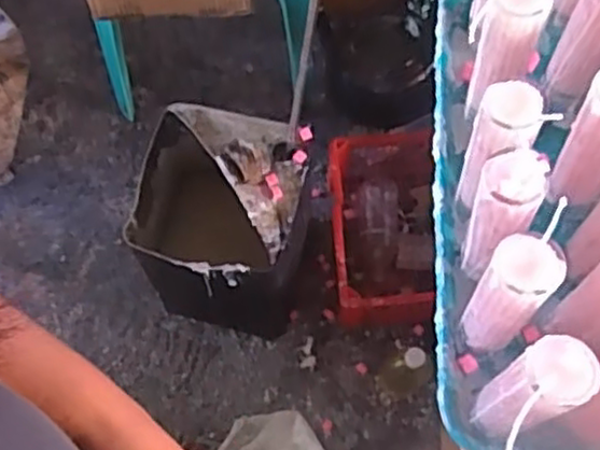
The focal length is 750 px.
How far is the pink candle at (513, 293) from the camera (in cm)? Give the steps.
Opposite edges: (540, 239), (480, 352)
Actual size ~ 8.9 cm
Apparent size = sqrt((540 - 480)**2 + (352 - 239)**2) = 128 px
Depth = focal length * actual size / apparent size = 750 * 8.9 / 128 = 52.1 cm
